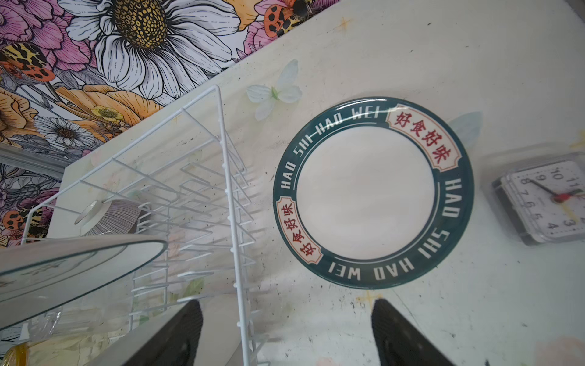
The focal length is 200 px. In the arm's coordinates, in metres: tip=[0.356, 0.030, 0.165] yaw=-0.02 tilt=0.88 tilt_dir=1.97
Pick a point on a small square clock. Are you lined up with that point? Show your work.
Small square clock: at (527, 201)
Where the gripper would land if it went straight down: (339, 286)
Offset right in the picture ≈ 0.154 m
Offset up in the picture ≈ 0.062 m
Picture right, in the arm's axes = (cos(yaw), sin(yaw)) = (cos(-0.02), sin(-0.02)) = (1.000, -0.020)
Picture up, in the arm's axes = (-sin(yaw), cos(yaw)) = (0.020, 1.000)
Move = offset right · picture right + offset up · picture up = 0.154 · (1.000, -0.020) + 0.062 · (0.020, 1.000) = (0.155, 0.059) m
New position = tip + move = (0.356, 0.030) + (0.155, 0.059) = (0.511, 0.089) m
Distance to move = √(0.155² + 0.059²) = 0.166 m
Lined up (within 0.02 m)? 0.166 ≥ 0.02, so no
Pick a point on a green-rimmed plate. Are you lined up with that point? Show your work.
Green-rimmed plate: at (372, 197)
Where the gripper would land if it went straight down: (339, 286)
Offset right in the picture ≈ 0.039 m
Offset up in the picture ≈ 0.087 m
Picture right, in the arm's axes = (cos(yaw), sin(yaw)) = (cos(-0.02), sin(-0.02)) = (1.000, -0.020)
Picture up, in the arm's axes = (-sin(yaw), cos(yaw)) = (0.020, 1.000)
Move = offset right · picture right + offset up · picture up = 0.039 · (1.000, -0.020) + 0.087 · (0.020, 1.000) = (0.041, 0.086) m
New position = tip + move = (0.356, 0.030) + (0.041, 0.086) = (0.397, 0.116) m
Distance to move = √(0.041² + 0.086²) = 0.095 m
Lined up (within 0.02 m)? 0.095 ≥ 0.02, so no
